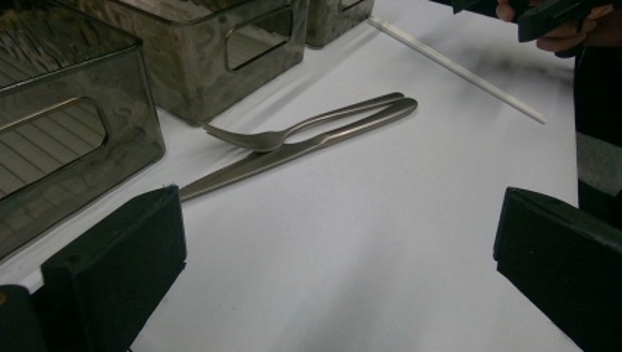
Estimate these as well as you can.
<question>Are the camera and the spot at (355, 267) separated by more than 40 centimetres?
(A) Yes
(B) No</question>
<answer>(B) No</answer>
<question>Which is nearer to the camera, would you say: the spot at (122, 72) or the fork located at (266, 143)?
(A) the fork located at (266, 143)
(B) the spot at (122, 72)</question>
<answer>(B) the spot at (122, 72)</answer>
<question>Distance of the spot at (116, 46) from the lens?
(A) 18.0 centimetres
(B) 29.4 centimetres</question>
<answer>(A) 18.0 centimetres</answer>
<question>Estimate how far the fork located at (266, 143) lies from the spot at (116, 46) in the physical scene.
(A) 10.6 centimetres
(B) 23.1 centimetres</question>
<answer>(A) 10.6 centimetres</answer>
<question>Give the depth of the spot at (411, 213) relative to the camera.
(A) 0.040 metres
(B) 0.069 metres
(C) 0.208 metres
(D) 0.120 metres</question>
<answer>(C) 0.208 metres</answer>
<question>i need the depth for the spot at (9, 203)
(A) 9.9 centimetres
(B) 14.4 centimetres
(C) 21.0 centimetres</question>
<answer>(B) 14.4 centimetres</answer>
